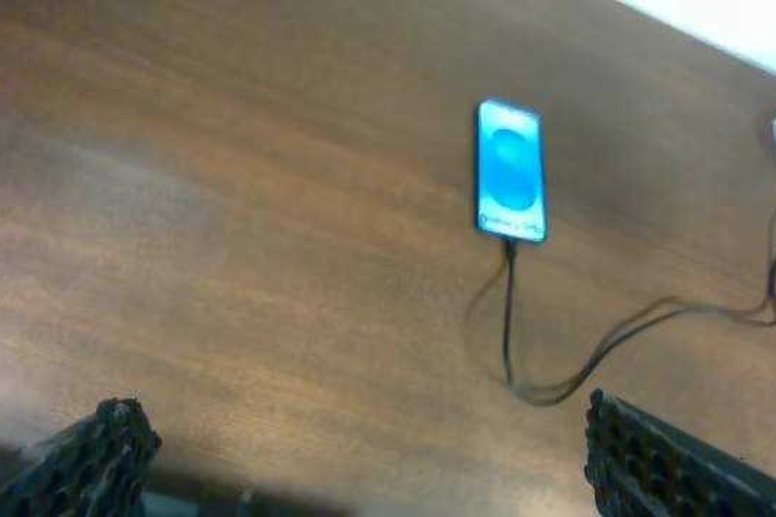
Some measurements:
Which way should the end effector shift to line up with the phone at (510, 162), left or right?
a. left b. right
b
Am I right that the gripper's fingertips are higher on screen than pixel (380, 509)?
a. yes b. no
a
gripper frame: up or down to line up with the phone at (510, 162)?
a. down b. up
a
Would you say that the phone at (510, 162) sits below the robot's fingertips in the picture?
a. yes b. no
b
